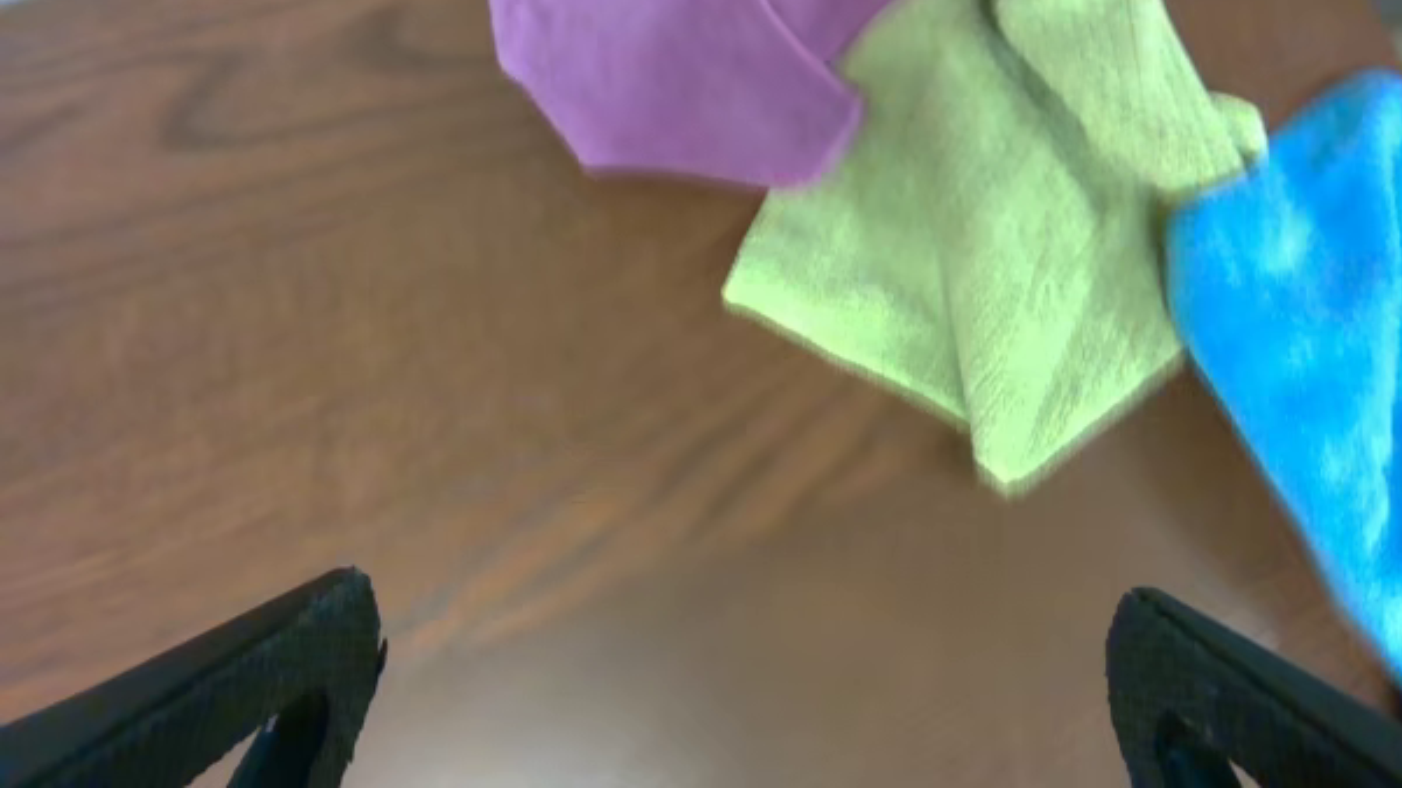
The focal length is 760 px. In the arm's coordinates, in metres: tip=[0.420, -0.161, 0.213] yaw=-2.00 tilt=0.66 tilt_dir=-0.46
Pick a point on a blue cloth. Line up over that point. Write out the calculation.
Blue cloth: pixel (1342, 346)
Where the gripper would land: (730, 572)
Error right in the image ≈ 0.233 m
Error up in the image ≈ 0.086 m
Image right, in the arm's axes = (cos(yaw), sin(yaw)) = (cos(-2.00), sin(-2.00)) = (-0.416, -0.909)
Image up, in the arm's axes = (-sin(yaw), cos(yaw)) = (0.909, -0.416)
Move = error right · image right + error up · image up = 0.233 · (-0.416, -0.909) + 0.086 · (0.909, -0.416) = (-0.019, -0.248) m
New position = tip + move = (0.420, -0.161) + (-0.019, -0.248) = (0.401, -0.409) m
Distance to move = √((-0.019)² + (-0.248)²) = 0.249 m
Lined up already (within 0.02 m)? 0.249 ≥ 0.02, so no
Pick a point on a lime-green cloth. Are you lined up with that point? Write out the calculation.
Lime-green cloth: pixel (1004, 208)
Where the gripper would land: (730, 572)
Error right in the image ≈ 0.111 m
Error up in the image ≈ 0.145 m
Image right, in the arm's axes = (cos(yaw), sin(yaw)) = (cos(-2.00), sin(-2.00)) = (-0.416, -0.909)
Image up, in the arm's axes = (-sin(yaw), cos(yaw)) = (0.909, -0.416)
Move = error right · image right + error up · image up = 0.111 · (-0.416, -0.909) + 0.145 · (0.909, -0.416) = (0.086, -0.161) m
New position = tip + move = (0.420, -0.161) + (0.086, -0.161) = (0.506, -0.322) m
Distance to move = √(0.086² + (-0.161)²) = 0.183 m
Lined up (within 0.02 m)? 0.183 ≥ 0.02, so no
